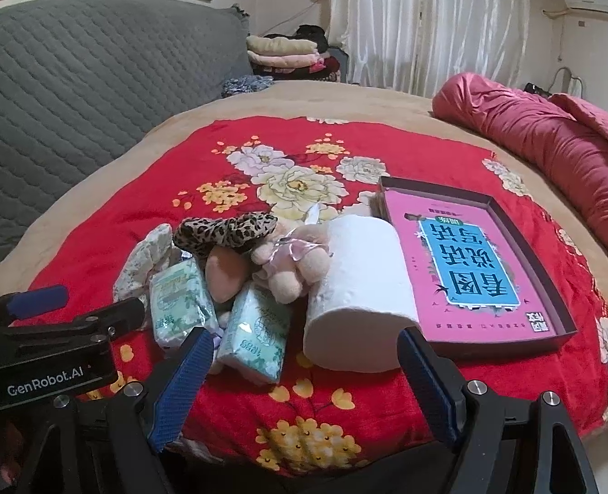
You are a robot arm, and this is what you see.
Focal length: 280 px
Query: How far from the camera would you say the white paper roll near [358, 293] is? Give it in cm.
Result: Close to 18.4cm.
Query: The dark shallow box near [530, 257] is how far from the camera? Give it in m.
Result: That's 0.302m.
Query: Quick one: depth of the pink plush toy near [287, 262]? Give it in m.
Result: Roughly 0.206m from the viewpoint.
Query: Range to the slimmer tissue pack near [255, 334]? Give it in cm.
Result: About 19.9cm from the camera.
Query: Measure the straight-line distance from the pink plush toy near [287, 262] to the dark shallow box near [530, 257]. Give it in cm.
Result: approx 34.6cm
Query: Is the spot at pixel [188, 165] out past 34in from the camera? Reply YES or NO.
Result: NO
